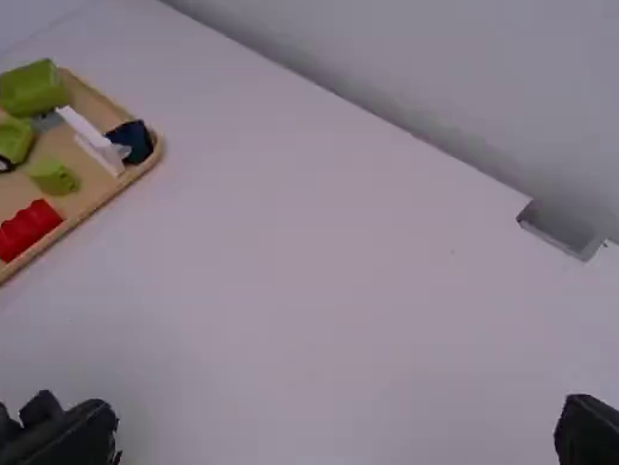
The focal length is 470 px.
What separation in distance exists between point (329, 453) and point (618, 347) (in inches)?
8.58

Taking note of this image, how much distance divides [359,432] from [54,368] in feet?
0.84

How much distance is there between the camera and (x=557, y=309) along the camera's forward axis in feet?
1.11

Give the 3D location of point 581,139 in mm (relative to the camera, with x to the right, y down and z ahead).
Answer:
(214, -73, 356)

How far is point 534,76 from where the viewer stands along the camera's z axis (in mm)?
354

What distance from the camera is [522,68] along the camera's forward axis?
358 millimetres

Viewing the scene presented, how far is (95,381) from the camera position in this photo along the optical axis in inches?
14.74

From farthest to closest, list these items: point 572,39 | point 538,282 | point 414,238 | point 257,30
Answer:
point 257,30
point 414,238
point 538,282
point 572,39

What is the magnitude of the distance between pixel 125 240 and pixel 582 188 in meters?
0.42

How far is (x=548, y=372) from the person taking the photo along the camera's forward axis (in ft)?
1.03

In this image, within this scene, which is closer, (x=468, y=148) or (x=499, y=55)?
(x=499, y=55)

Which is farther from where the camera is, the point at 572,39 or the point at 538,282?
the point at 538,282

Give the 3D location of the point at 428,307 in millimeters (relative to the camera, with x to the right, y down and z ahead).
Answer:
(93, 59, 359)

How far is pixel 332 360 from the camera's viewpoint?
0.35m

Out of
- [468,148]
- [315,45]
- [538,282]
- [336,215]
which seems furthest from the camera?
[315,45]

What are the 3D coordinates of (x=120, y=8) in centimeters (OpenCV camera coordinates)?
(-28.5, -33.7, 73.1)

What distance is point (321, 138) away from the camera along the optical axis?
1.610ft

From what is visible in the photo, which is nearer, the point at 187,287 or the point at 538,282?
the point at 538,282

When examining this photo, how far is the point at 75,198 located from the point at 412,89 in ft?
1.20

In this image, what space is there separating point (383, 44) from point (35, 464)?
45.8 centimetres

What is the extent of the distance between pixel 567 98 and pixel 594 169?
0.06 m

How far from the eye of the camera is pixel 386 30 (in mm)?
441

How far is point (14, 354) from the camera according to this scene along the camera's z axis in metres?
0.40
